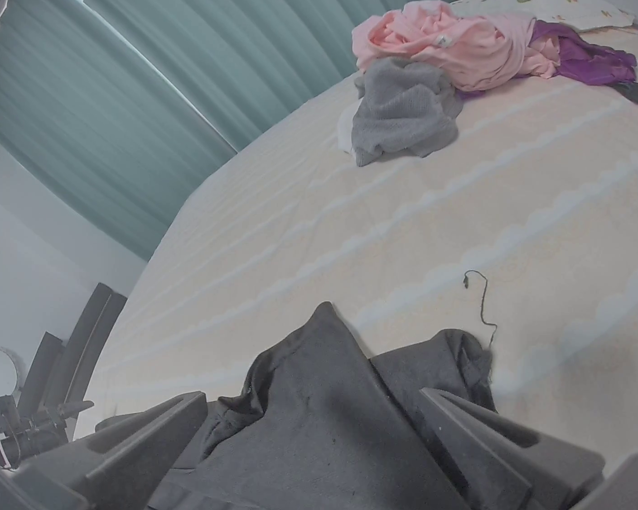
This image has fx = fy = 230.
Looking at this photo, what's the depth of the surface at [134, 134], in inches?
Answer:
It's 50.5 in away.
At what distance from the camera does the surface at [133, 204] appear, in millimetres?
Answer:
Roughly 1696 mm from the viewpoint.
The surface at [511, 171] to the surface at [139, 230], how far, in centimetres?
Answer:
The distance is about 256.9 cm.
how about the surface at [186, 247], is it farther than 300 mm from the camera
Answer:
Yes
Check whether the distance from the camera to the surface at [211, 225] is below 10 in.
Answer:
No
